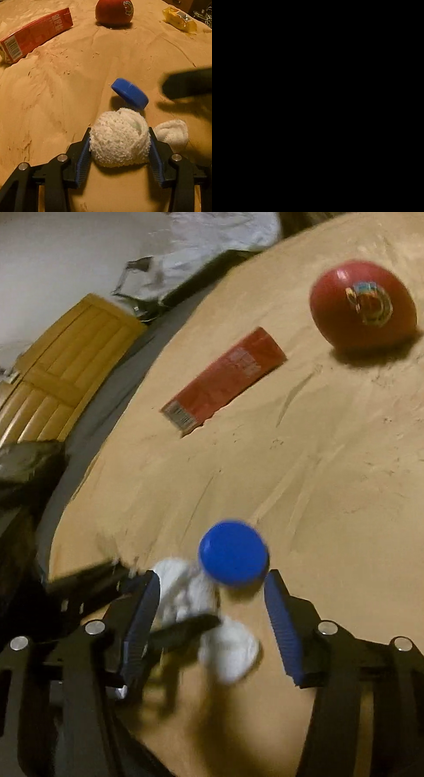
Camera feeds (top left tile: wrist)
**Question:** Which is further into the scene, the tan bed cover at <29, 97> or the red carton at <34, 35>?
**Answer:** The red carton

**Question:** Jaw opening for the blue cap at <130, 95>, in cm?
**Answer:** About 1.6 cm

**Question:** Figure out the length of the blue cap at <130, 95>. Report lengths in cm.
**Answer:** About 3.6 cm

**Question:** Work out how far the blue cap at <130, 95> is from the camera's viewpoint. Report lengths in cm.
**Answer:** About 11.3 cm

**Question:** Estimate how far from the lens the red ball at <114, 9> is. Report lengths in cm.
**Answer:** About 20.3 cm

